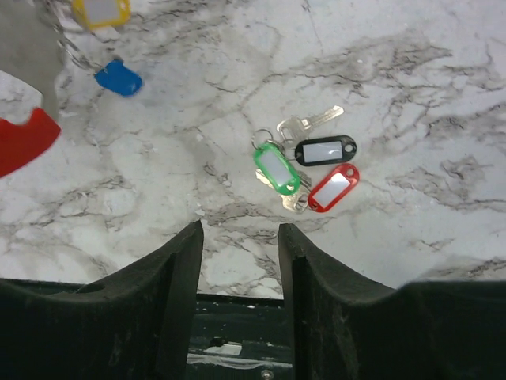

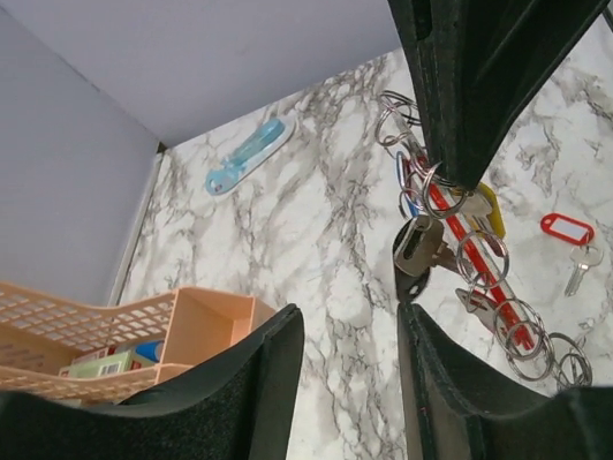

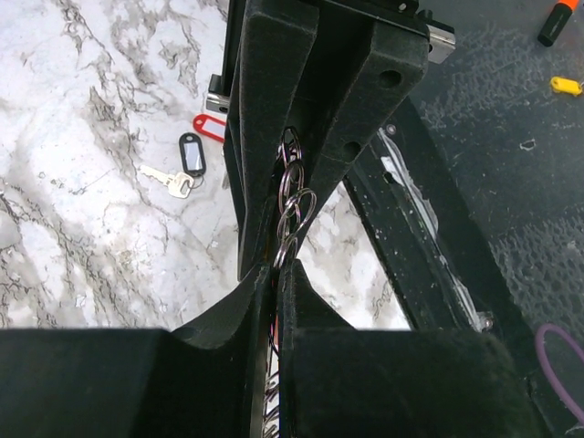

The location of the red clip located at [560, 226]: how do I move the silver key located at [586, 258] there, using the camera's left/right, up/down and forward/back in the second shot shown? 14 millimetres to the left, 28 millimetres up and 22 millimetres forward.
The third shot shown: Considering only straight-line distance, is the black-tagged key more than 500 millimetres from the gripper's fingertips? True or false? False.
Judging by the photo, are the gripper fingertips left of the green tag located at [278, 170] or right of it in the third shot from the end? Left.
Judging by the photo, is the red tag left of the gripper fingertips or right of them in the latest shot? Left.
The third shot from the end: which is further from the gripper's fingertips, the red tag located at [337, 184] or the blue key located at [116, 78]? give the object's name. The blue key.
